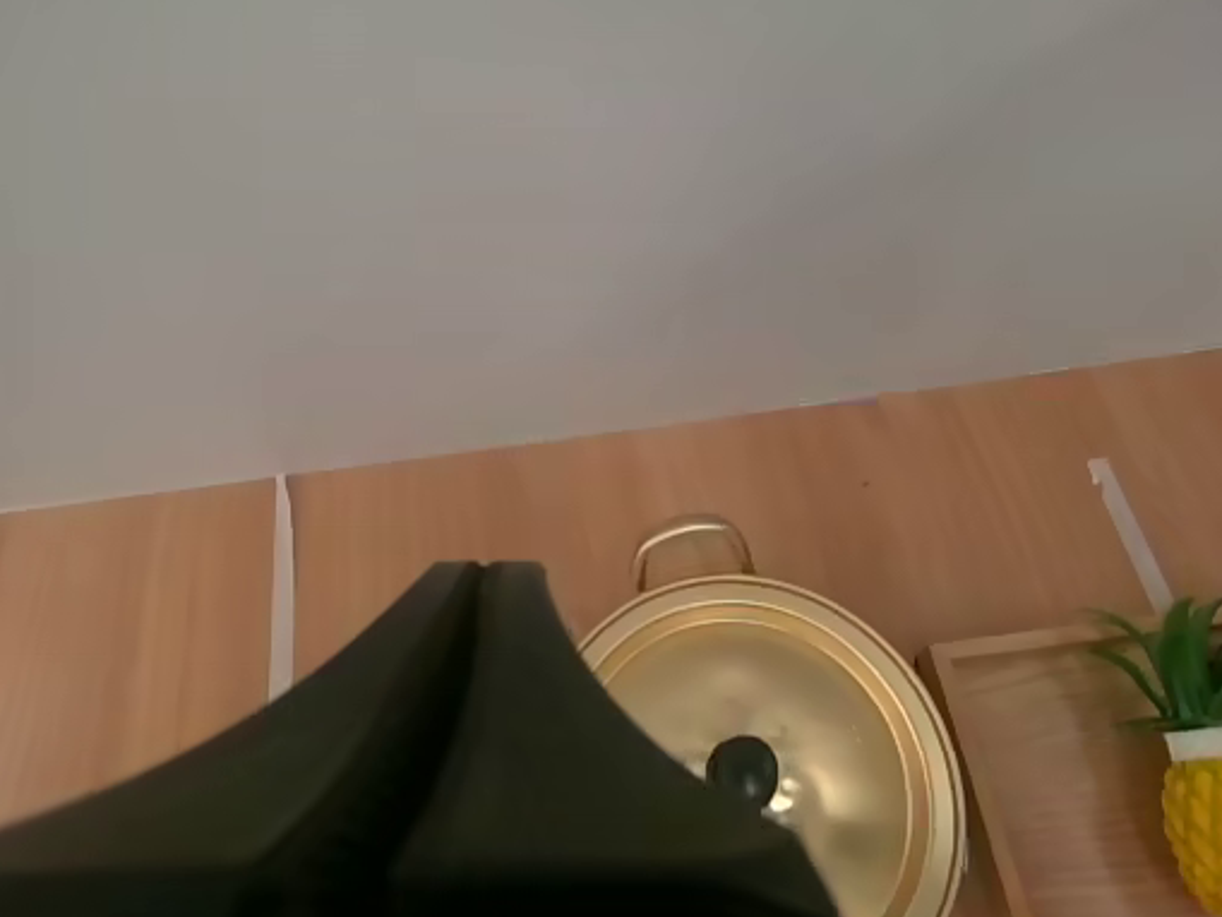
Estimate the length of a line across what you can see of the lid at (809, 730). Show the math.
Real size ≈ 20.7 cm
Edge pixels: (635, 560), (959, 877)
Size in pixels = sqrt((959 - 635)^2 + (877 - 560)^2) = 453 px
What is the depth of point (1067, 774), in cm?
42.4
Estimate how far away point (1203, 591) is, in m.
0.47
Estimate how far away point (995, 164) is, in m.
0.38
